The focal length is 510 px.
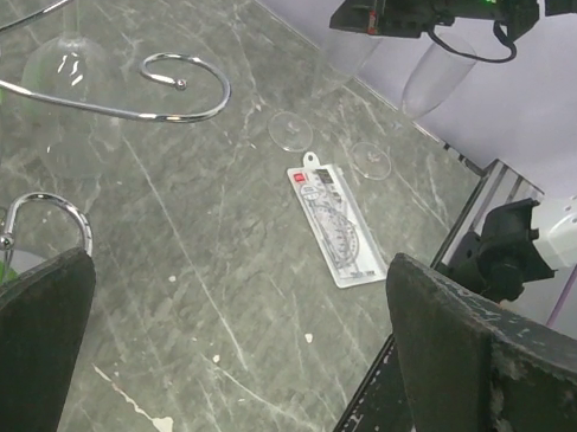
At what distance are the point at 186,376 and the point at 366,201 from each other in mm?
342

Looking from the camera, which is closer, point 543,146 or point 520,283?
point 520,283

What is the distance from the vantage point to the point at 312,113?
2.492 feet

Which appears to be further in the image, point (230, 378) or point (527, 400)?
point (230, 378)

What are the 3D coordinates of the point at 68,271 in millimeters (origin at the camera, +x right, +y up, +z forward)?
(-56, -14, 126)

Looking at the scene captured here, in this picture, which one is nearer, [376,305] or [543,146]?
[376,305]

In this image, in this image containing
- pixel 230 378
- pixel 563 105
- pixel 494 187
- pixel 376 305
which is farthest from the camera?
pixel 494 187

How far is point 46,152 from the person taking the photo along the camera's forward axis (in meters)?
0.559

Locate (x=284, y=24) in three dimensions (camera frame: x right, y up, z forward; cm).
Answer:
(-0.7, 32.7, 85.9)

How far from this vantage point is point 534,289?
0.722 m

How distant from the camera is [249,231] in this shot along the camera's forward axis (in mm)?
603

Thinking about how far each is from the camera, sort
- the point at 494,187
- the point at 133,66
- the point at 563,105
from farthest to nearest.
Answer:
the point at 494,187, the point at 563,105, the point at 133,66

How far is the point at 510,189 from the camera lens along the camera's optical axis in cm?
82.1

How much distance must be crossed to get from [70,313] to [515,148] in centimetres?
82.7

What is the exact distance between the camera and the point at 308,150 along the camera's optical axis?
0.712 meters

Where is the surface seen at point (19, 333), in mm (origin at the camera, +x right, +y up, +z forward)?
(-55, -24, 101)

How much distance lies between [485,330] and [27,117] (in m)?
0.604

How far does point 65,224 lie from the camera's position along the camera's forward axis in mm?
522

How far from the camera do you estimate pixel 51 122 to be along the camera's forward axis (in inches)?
22.87

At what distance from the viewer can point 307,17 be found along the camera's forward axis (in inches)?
34.90

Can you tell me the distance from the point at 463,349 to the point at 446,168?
0.746 m

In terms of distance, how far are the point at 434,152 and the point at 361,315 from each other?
33.7cm

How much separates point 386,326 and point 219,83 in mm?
398
